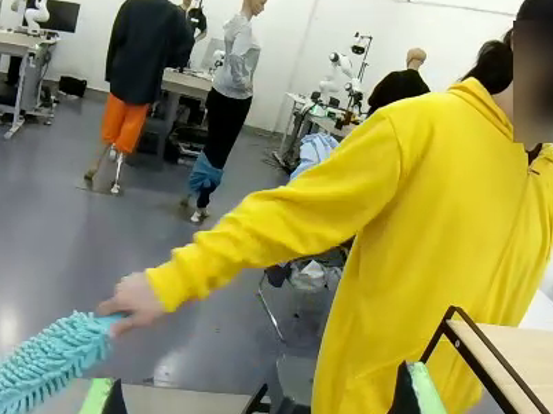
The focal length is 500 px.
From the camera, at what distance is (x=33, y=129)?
169.86 inches

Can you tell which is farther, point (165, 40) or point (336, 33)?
point (336, 33)

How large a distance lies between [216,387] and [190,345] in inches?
11.19

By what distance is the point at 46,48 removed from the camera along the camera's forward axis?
436.8 centimetres

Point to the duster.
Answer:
(28, 373)

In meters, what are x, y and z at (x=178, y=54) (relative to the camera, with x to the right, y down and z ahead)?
(-0.702, -1.133, 3.488)

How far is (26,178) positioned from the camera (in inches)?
131.75

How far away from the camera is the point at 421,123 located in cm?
66.0

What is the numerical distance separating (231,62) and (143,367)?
195.5 centimetres

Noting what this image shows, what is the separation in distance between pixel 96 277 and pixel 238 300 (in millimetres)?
801

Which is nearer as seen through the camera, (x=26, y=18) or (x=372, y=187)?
(x=372, y=187)

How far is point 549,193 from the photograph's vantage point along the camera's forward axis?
0.688m

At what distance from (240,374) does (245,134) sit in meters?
4.447

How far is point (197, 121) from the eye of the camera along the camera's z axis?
5.044 m

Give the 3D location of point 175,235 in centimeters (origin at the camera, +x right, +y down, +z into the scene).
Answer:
(-66.9, 18.8, 324.0)

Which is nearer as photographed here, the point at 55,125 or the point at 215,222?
the point at 215,222

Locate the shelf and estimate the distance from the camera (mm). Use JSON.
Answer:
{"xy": [550, 378], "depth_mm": 471}

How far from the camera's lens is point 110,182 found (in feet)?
11.986

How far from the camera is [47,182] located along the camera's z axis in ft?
11.062
